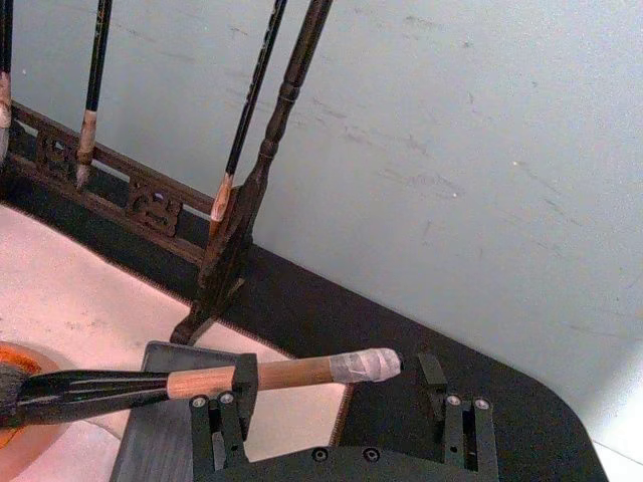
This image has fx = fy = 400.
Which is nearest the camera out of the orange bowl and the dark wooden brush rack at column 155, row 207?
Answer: the orange bowl
